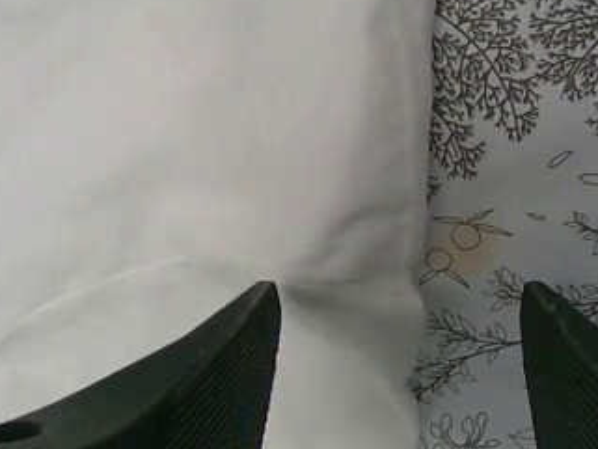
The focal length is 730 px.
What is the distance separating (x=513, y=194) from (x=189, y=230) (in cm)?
8.3

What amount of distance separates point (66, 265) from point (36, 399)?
0.173 ft

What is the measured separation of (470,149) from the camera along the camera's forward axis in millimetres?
156

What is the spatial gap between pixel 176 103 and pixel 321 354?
0.073m

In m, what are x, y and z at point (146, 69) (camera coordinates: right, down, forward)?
(-0.035, -0.036, 0.178)

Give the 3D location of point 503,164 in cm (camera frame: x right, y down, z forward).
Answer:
(4.4, -1.3, 15.4)

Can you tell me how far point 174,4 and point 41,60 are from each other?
4.1cm

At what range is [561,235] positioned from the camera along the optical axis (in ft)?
0.510

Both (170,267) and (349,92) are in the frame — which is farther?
(170,267)

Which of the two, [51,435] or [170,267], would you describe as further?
[170,267]

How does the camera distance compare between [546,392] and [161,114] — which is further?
[161,114]

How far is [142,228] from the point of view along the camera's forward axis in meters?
0.197

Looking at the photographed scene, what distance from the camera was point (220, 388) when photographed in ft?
0.353

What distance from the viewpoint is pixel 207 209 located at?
18.7 cm

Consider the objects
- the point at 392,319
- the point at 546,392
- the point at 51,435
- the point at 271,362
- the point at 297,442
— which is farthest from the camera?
the point at 297,442

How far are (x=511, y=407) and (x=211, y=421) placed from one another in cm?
10.1

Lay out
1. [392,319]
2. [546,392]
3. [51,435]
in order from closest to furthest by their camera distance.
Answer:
[51,435]
[546,392]
[392,319]

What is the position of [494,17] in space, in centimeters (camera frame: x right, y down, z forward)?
(3.9, -4.2, 14.3)

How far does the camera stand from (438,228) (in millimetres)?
166

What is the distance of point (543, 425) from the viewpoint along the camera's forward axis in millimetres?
123

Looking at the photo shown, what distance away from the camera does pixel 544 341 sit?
0.122 metres

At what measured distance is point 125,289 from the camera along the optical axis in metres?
0.207

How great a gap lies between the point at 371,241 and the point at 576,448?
0.270 feet
